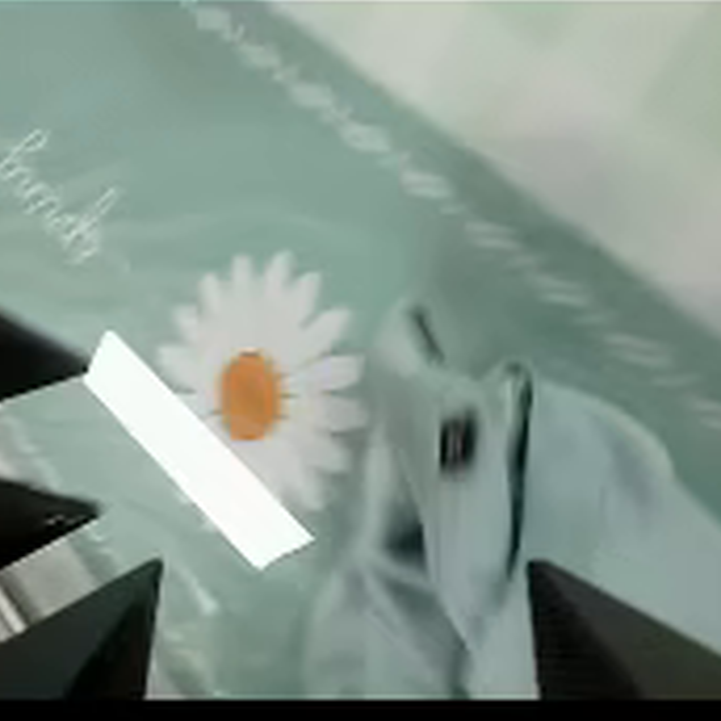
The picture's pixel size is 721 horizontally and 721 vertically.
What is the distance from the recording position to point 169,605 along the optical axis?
48.7cm

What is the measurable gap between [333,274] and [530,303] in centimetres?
8.8

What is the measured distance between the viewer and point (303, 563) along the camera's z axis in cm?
43.4

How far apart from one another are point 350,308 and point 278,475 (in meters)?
0.084

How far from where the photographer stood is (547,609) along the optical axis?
0.596 ft

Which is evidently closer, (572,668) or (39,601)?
(572,668)

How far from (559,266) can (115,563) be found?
0.275m

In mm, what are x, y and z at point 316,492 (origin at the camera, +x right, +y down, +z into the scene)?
(-20, 60, 431)

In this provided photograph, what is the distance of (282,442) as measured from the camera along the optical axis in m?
0.441

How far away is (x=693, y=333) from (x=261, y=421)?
0.632 ft

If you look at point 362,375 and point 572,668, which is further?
point 362,375

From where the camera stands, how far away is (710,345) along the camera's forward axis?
1.241 ft

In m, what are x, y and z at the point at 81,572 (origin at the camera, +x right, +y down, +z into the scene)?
(-0.153, 0.116, 0.518)

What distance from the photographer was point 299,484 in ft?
1.431

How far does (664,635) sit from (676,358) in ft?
0.805

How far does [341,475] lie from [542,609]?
0.244 metres

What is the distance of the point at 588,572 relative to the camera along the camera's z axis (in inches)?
14.38

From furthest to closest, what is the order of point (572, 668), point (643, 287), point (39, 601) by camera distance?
point (39, 601) > point (643, 287) > point (572, 668)

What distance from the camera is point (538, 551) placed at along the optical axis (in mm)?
372

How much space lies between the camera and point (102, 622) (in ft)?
0.514

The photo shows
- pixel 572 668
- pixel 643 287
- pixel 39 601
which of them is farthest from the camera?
pixel 39 601

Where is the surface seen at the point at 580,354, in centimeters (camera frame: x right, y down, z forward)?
(9.1, -0.2, 40.0)
